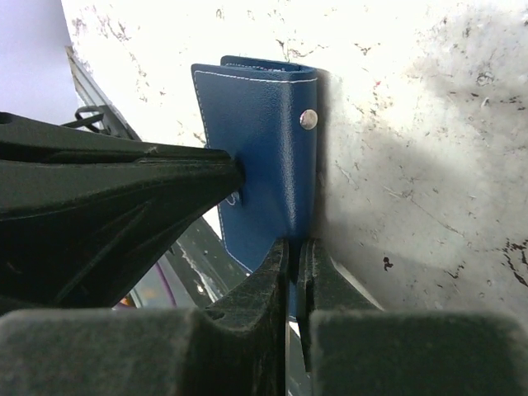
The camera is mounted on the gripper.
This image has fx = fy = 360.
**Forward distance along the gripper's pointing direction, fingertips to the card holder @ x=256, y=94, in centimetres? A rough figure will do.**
3cm

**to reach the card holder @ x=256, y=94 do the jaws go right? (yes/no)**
no

